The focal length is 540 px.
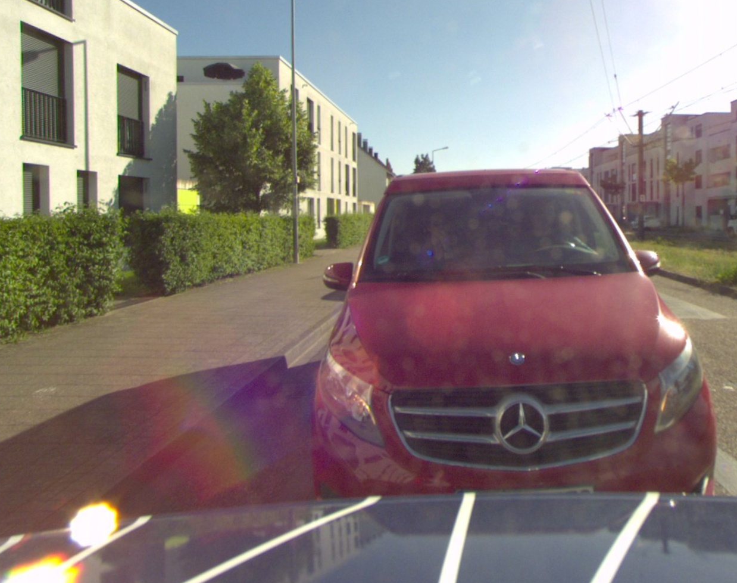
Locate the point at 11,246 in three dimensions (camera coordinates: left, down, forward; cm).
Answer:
(390, -57, 701)

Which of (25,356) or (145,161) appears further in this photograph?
(145,161)

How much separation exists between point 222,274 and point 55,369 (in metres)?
6.32

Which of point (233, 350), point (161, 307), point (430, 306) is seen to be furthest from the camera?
point (161, 307)

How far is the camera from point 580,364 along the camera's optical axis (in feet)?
7.31

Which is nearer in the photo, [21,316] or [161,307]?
[21,316]

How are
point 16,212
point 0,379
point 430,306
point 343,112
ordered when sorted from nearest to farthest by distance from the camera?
point 430,306
point 0,379
point 16,212
point 343,112

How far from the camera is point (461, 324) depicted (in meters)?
2.65

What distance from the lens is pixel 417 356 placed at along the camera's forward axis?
96.6 inches

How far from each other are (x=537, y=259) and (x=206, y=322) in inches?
240

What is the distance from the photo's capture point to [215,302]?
1057 cm

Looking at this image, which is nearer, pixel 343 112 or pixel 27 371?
pixel 27 371

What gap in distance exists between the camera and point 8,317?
717 cm

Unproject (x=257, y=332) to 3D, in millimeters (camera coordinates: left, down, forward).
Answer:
(1418, 519, 8101)

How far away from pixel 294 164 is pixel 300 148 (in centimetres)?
208

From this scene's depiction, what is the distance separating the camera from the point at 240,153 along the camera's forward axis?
16701 millimetres

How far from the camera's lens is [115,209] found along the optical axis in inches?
591

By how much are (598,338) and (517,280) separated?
1531 millimetres

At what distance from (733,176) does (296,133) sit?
47053mm

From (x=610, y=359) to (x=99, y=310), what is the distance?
7978 mm

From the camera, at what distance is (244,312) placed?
972 centimetres

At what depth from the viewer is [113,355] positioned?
701 centimetres

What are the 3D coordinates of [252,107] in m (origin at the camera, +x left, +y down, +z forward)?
(3.42, -5.74, 17.25)
